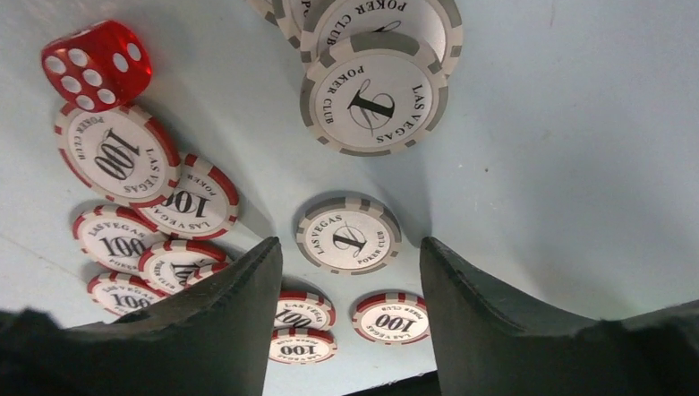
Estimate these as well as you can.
[request] What depth would a depth sensor at the camera report for the point at <537, 87>?
[reply] In camera coordinates, the point at <537, 87> has a depth of 10.7 centimetres.
[request] Could you work out the distance between the point at <348, 108> and the point at <230, 154>?
[reply] Taking depth into account, the point at <348, 108> and the point at <230, 154> are 4.6 centimetres apart.
[request] What's the depth of the point at <242, 211> in this frame?
[reply] The z-distance from the camera to the point at <242, 211> is 14.3 centimetres.
[request] Length of the straight line joining the point at <330, 306> and the point at <242, 211>?
[reply] The vector from the point at <330, 306> to the point at <242, 211> has a length of 6.1 centimetres.
[request] Where along the depth axis is the point at <348, 108>, counting from the camera?
[reply] The depth at the point at <348, 108> is 10.5 centimetres.
